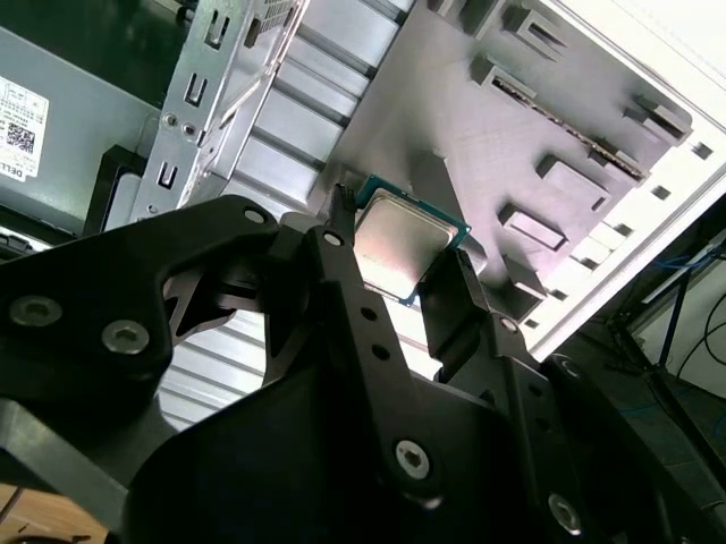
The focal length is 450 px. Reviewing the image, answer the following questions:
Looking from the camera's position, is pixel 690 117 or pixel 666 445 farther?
pixel 666 445

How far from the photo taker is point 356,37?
0.30 metres

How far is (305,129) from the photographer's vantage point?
33.9 cm

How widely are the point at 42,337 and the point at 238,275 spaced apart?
0.158 ft

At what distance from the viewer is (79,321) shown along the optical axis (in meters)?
0.07

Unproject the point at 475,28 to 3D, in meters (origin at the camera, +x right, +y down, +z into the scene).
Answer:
(0.067, -0.141, 0.261)

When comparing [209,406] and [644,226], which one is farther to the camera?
[209,406]

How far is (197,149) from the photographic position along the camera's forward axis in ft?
0.56

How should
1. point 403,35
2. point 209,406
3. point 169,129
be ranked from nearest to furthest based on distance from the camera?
point 169,129, point 403,35, point 209,406

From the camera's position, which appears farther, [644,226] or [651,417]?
[651,417]

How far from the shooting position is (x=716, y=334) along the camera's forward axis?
53.65 inches

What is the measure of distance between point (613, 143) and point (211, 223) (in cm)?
33.2

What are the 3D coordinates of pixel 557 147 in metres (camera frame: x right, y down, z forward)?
(0.147, -0.092, 0.336)

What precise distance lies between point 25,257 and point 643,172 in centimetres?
36.3

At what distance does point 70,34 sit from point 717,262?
4.917 feet

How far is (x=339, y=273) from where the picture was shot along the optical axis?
0.10 metres

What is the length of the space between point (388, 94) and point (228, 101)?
16.5 centimetres

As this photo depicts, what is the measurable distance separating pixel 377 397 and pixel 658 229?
0.40 meters

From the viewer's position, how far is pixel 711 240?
1056 millimetres

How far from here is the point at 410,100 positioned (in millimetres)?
320

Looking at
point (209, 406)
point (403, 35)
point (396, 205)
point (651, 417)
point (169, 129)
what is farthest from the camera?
point (651, 417)

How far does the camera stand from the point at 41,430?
0.06m

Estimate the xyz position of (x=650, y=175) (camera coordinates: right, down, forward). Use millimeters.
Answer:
(208, -68, 320)
